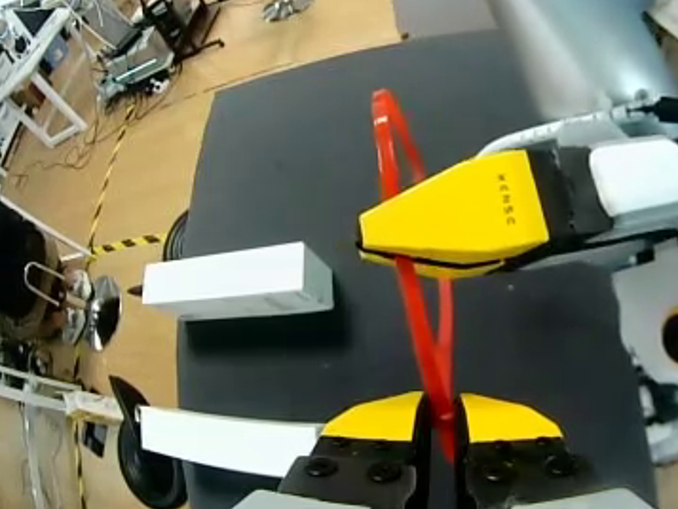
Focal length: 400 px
| sensor-to-spot at (525, 295) distance (inches) | 19.6 |
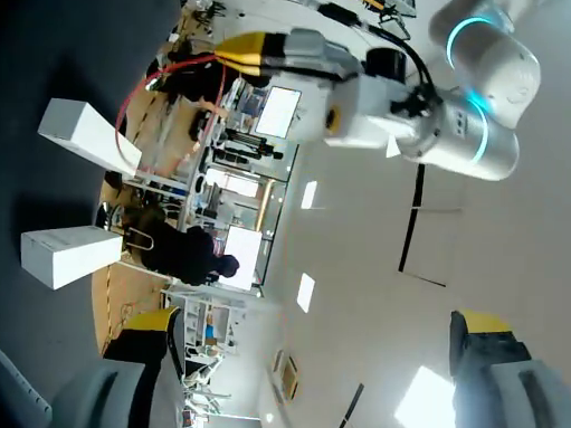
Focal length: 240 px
| sensor-to-spot at (353, 78) distance (inches) | 6.9 |
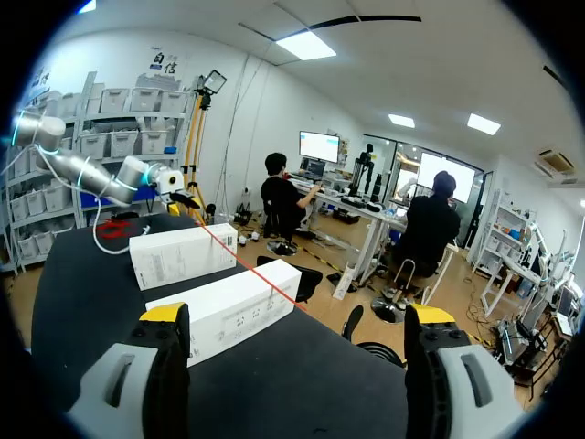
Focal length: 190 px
| sensor-to-spot at (364, 128) distance (inches) | 210.8 |
